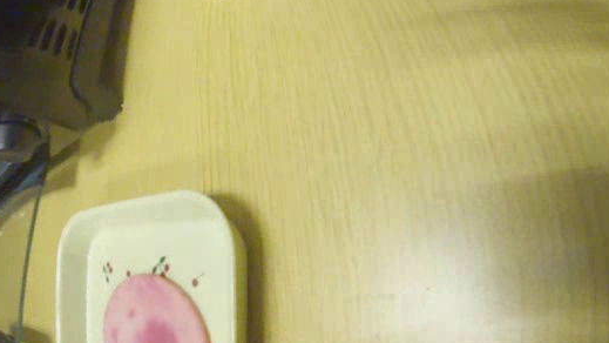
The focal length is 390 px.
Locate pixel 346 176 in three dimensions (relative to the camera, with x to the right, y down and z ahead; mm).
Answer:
(16, 2, 139)

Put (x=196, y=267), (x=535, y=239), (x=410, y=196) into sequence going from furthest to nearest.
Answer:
(x=196, y=267)
(x=410, y=196)
(x=535, y=239)

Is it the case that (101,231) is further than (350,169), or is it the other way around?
(101,231)

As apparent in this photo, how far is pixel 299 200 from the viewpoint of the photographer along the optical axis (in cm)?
14.7

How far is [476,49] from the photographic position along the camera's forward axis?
123mm

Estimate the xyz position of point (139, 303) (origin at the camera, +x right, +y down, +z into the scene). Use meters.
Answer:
(-0.080, 0.073, 0.163)

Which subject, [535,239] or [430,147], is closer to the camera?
[535,239]

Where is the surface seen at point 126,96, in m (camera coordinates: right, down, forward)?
(-0.122, -0.063, 0.242)

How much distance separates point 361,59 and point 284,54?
4.1cm

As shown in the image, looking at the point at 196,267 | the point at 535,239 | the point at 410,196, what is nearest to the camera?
the point at 535,239

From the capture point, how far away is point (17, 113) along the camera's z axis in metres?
0.176

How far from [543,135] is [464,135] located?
0.029 metres

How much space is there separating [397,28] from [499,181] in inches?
3.08

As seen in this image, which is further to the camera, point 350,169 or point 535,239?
point 350,169

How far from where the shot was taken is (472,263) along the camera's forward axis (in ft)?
0.354

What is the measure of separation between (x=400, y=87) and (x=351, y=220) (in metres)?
0.058

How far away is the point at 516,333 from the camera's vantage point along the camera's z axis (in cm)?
9.3

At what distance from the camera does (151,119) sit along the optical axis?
0.216 meters

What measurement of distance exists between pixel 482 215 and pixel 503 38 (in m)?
0.074

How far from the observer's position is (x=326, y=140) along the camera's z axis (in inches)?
5.79

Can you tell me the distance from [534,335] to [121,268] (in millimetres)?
196

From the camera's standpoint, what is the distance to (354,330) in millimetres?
121

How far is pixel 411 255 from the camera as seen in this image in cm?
11.9
